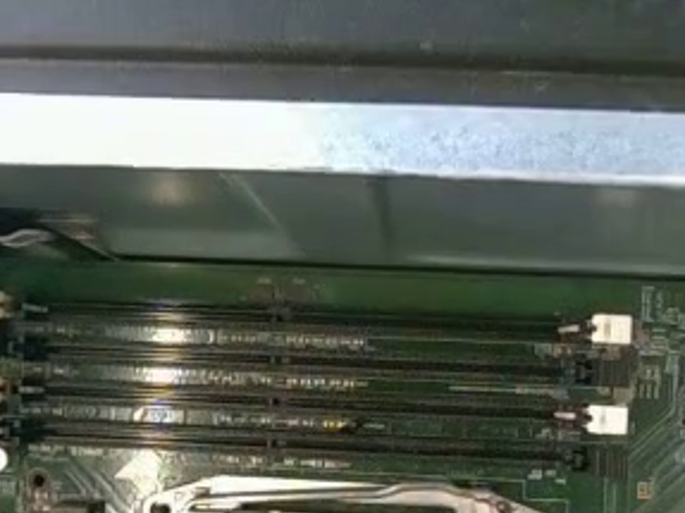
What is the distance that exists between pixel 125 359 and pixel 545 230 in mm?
110

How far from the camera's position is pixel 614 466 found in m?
0.226

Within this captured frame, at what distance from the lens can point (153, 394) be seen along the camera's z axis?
0.771 ft

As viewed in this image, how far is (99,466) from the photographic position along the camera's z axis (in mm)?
235

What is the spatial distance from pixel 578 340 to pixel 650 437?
0.031 meters

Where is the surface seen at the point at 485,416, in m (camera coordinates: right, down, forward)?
(0.035, 0.039, 0.228)

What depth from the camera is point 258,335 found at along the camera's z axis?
0.235 m

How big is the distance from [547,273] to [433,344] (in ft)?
0.107

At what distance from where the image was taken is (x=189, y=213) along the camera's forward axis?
0.197m

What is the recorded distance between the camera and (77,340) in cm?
23.7

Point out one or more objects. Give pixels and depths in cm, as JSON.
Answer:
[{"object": "cpu cover", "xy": [344, 507], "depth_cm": 22.8}]

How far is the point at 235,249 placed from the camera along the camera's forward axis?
22.8 cm

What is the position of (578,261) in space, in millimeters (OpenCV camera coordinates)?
(54, 1, 217)

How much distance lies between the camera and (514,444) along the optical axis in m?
0.227

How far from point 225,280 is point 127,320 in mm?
28
